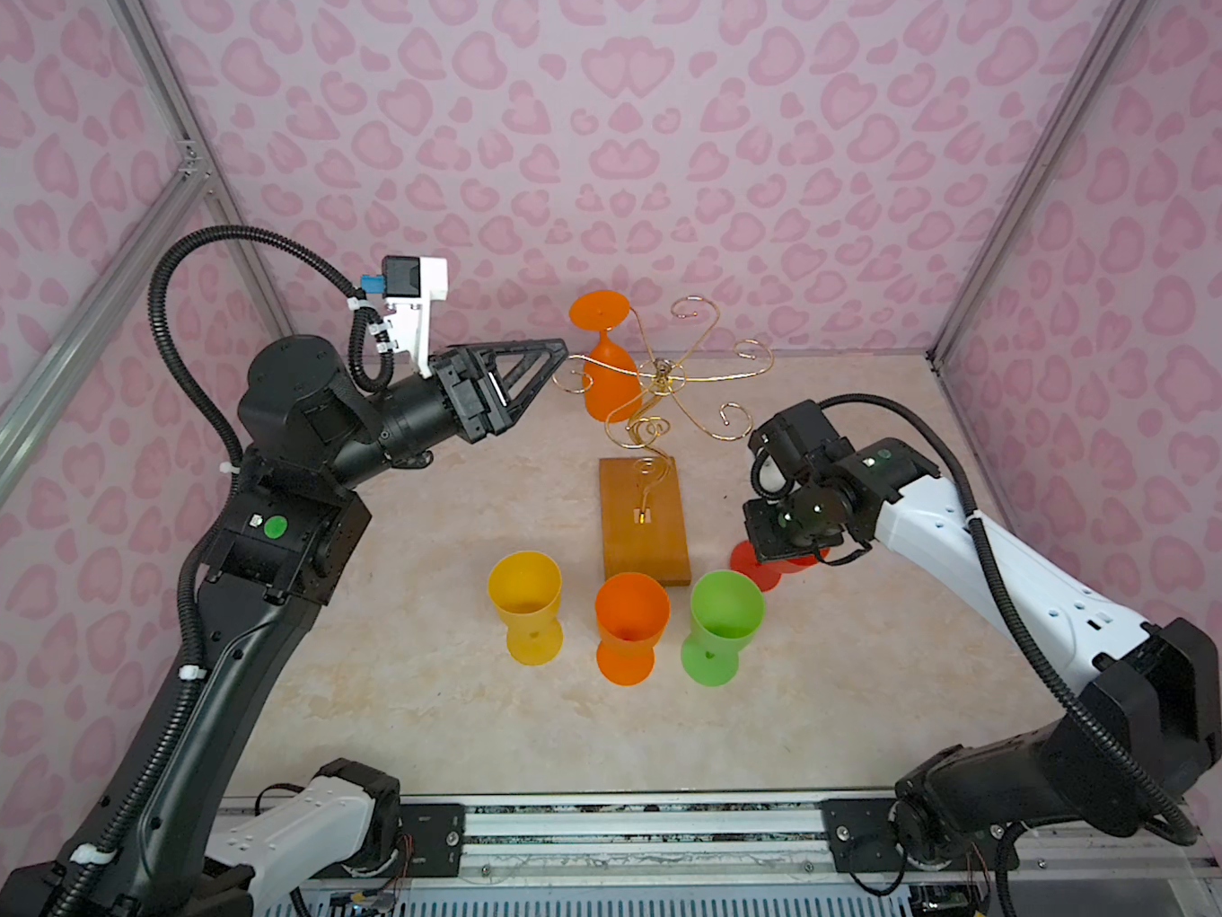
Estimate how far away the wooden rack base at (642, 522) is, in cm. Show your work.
Opposite edges: (601, 524), (683, 520)
True size: about 12.2 cm
Size in pixels = sqrt((683 - 601)^2 + (524 - 520)^2) = 82 px
Focal length: about 670 px
Depth = focal length * true size / size in pixels = 670 * 12.2 / 82 = 99.7 cm
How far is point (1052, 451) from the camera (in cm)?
99.5
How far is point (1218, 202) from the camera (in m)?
0.731
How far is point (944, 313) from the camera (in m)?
1.202
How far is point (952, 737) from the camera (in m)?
0.819
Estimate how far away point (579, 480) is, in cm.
105.9
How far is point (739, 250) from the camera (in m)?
1.093
